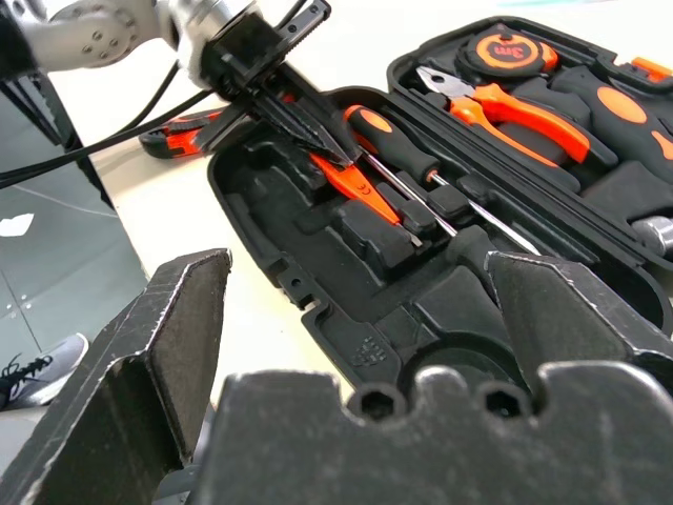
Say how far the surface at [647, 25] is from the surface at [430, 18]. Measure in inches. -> 7.1 inches
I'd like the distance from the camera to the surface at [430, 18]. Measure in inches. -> 15.8 inches
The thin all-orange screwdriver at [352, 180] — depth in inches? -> 10.0 inches
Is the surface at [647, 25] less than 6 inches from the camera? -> nope
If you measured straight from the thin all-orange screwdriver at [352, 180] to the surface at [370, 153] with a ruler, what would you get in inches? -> 1.5 inches
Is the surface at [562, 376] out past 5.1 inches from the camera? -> nope
